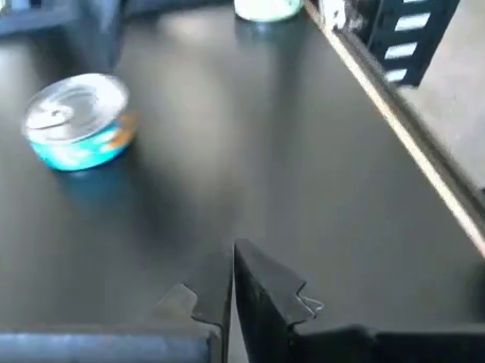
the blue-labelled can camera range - 25.9 cm.
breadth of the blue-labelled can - 7.8 cm.
